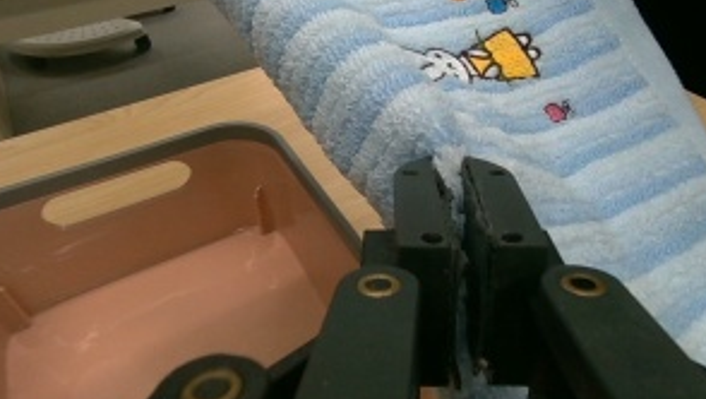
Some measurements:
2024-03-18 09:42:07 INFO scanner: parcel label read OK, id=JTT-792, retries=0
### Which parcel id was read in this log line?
JTT-792

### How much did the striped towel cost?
The photo doesn't show what the towel cost, so I can't tell.

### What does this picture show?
It shows a black gripper in front of a blue striped towel, with an empty pinkish bin beside it on a wooden surface.

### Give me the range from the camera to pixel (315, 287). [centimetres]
33.8

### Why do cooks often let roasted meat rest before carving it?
Resting helps the meat hold on to its juices when it is cut.

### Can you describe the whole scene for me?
A black two-fingered gripper reaches in from the bottom of the view toward a fluffy towel with light and darker blue stripes and small embroidered figures. To the left is an empty pinkish plastic bin with a grey rim and a handle slot, resting on a light wooden surface. Behind it is a grey area with a pale object lying on it.

